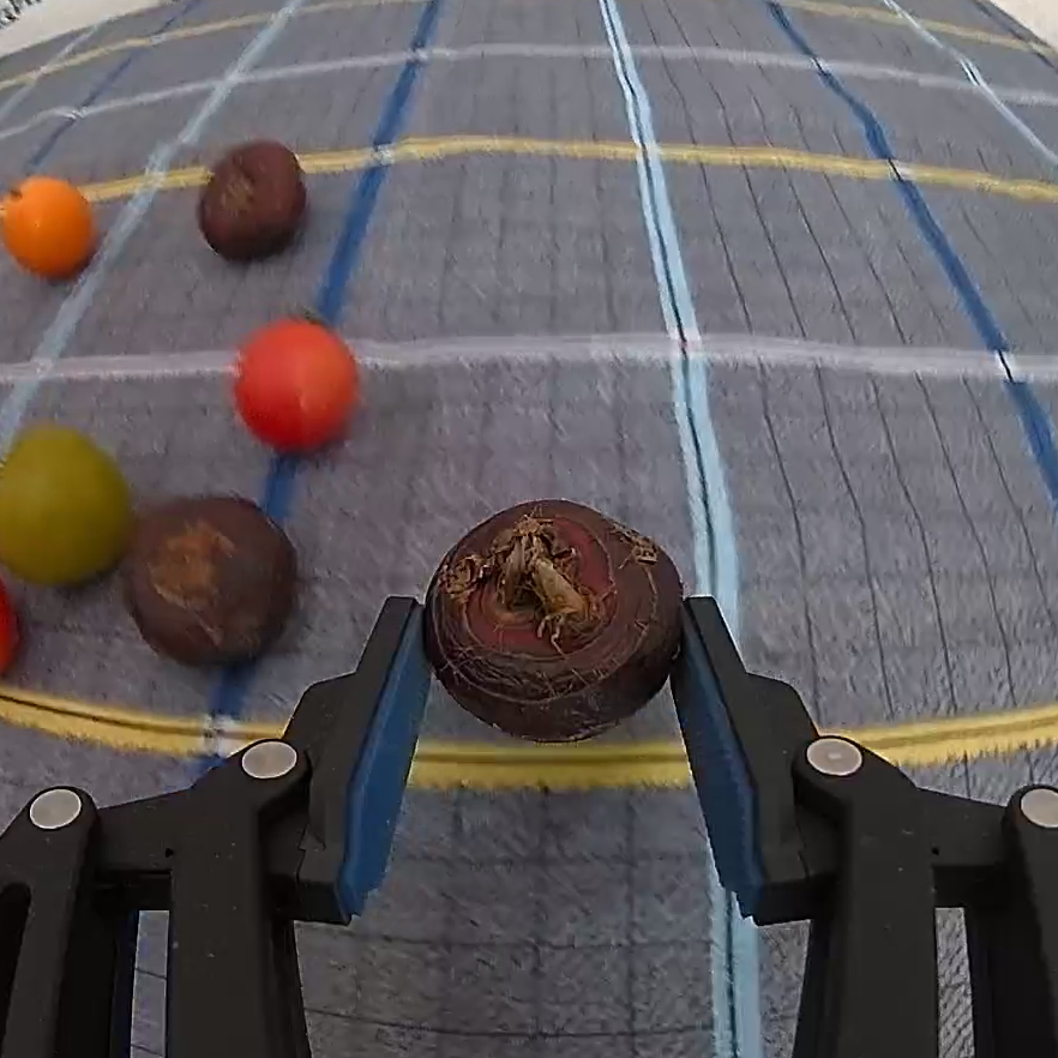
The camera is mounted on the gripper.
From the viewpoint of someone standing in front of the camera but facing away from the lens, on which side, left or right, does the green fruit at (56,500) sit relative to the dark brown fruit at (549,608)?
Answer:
left
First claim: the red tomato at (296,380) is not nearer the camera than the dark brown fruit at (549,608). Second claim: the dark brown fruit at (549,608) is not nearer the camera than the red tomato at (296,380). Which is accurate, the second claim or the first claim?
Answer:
the first claim
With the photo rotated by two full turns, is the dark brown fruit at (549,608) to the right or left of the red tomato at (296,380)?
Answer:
right
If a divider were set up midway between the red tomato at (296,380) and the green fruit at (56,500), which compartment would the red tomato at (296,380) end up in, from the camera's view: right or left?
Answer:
right
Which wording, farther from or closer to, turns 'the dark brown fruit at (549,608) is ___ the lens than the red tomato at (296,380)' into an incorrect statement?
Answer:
farther from
